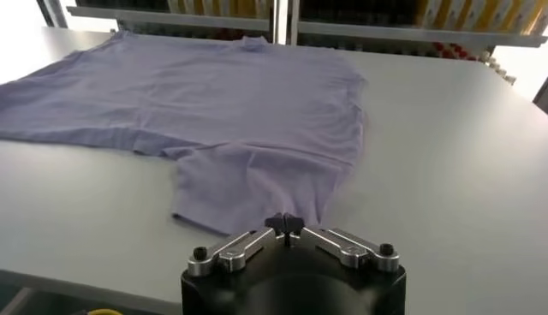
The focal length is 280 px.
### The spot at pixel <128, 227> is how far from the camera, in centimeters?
26.0 cm.

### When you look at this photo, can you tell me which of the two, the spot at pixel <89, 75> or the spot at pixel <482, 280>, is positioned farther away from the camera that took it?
The spot at pixel <89, 75>.

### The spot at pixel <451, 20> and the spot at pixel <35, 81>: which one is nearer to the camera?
The spot at pixel <35, 81>.

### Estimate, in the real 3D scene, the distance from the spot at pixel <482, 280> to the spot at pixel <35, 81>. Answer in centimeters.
67.1 cm.

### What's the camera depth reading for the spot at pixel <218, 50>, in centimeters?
62.0 cm.

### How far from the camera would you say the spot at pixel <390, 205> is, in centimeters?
29.2 cm.

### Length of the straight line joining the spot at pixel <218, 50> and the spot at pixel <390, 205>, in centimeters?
50.1 cm.

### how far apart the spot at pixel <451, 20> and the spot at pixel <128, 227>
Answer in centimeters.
122.6 cm.

